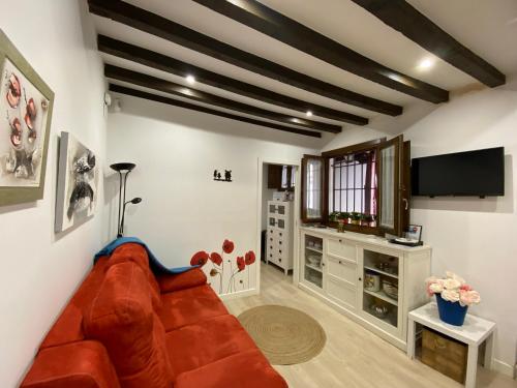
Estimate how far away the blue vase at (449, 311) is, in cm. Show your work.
Opposite edges: (434, 296), (467, 310)
Actual size ≈ 30.4 cm
Apparent size = √((467 − 434)² + (310 − 296)²) = 36 px
Focal length ≈ 230 px
Depth = focal length × actual size / apparent size = 230 × 30.4 / 36 = 194.2 cm
